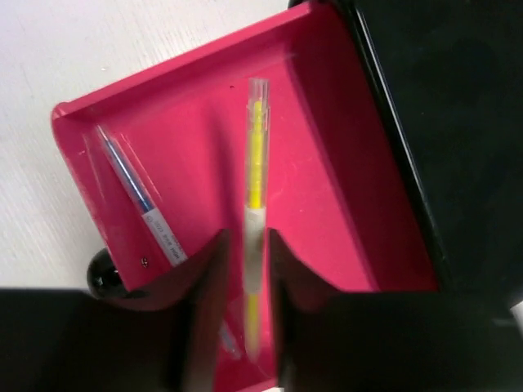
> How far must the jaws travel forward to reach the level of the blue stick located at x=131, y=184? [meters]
approximately 0.035 m
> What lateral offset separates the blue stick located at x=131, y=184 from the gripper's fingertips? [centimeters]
left 6.5 cm
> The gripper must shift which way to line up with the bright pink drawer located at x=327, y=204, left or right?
right
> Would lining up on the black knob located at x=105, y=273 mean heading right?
no
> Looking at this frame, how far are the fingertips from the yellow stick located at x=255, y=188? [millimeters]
approximately 23 mm
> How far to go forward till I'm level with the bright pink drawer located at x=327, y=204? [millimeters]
approximately 35 mm
